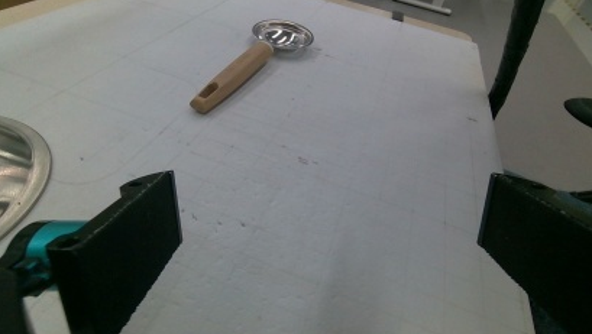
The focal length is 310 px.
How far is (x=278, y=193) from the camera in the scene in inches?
8.72

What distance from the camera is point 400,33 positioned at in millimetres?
466

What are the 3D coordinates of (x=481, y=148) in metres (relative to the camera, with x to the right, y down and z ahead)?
(0.174, -0.018, 0.292)

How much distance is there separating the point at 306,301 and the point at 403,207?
10.2 centimetres

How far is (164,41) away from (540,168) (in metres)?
1.46

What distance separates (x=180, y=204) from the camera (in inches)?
8.02

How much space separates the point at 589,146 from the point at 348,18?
1.59 meters

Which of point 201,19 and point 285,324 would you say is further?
point 201,19

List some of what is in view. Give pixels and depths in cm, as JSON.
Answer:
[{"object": "wooden-handled skimmer", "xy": [230, 75], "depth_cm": 28.9}]

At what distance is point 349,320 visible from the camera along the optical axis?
166 millimetres

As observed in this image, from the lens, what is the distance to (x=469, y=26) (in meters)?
2.29

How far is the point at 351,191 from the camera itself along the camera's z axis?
0.23 metres

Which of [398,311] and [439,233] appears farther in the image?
[439,233]

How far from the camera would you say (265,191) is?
8.68 inches

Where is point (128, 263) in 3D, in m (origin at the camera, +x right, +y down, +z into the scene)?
(-0.038, 0.022, 0.070)

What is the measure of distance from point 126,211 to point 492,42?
262.3cm

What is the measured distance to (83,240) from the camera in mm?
58

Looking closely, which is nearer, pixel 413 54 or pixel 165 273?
pixel 165 273
